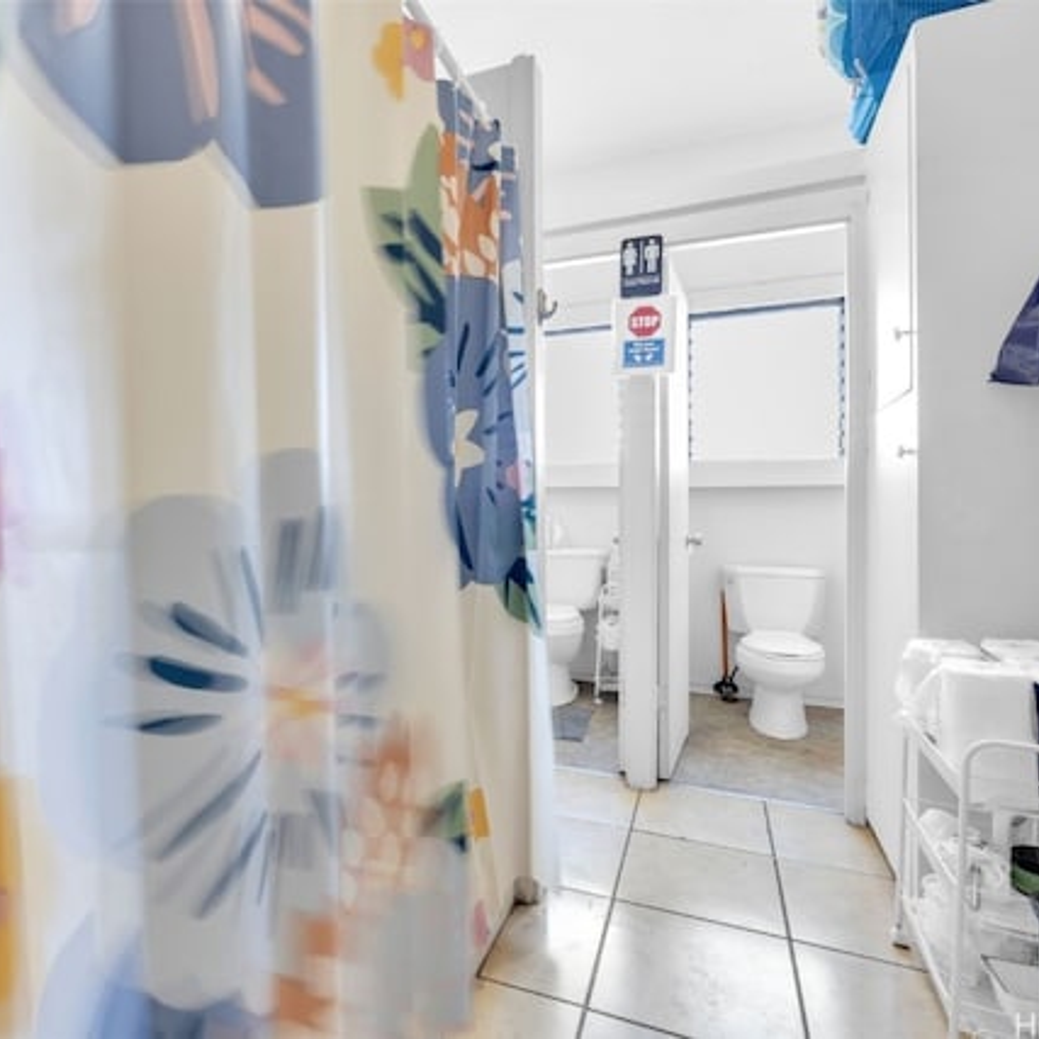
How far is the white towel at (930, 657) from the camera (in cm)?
135.1
